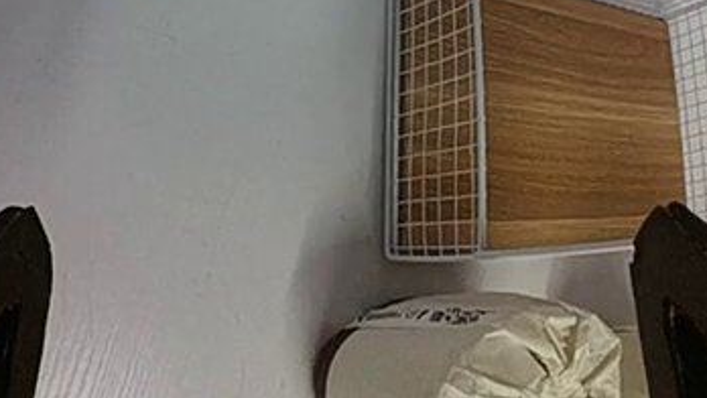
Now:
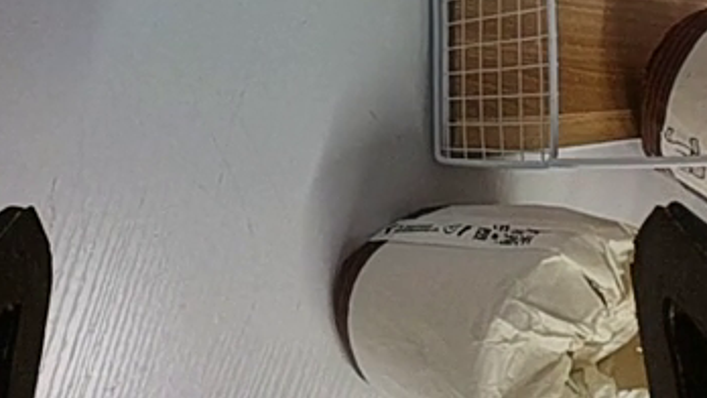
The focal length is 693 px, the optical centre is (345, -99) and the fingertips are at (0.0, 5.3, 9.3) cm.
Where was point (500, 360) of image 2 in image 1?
out of view
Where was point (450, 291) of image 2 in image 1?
[407, 365]
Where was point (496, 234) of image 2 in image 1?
[449, 316]
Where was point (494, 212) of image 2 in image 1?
[449, 299]
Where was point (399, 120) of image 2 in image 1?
[366, 224]
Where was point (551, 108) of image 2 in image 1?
[480, 208]
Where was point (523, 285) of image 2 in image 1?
[467, 355]
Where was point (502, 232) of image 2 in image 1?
[454, 314]
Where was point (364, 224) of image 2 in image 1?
[340, 314]
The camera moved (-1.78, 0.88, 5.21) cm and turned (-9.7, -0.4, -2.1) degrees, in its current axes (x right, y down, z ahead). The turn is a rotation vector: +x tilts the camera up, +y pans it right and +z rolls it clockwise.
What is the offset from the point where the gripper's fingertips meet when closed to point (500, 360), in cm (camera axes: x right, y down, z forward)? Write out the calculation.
Match in image 1: out of view, so can't triangulate
Depth by eye ≈ 20.5 cm
Right of the camera ≈ 5.5 cm
Down from the camera ≈ 16.4 cm
Offset = (right, down, depth) - fingertips = (5.5, 16.4, 20.5) - (0.0, 5.3, 9.3) = (5.5, 11.1, 11.2) cm
Would closing now pinch that exact spot? no
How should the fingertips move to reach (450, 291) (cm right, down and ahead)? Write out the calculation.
Match in image 1: (407, 365)
Lens distortion: too large to triangulate
Depth by eye ≈ 23.8 cm
Right of the camera ≈ 4.1 cm
Down from the camera ≈ 15.2 cm
Offset = (right, down, depth) - fingertips = (4.1, 15.2, 23.8) - (0.0, 5.3, 9.3) = (4.1, 9.9, 14.5) cm
Would closing now pinch that exact spot? no
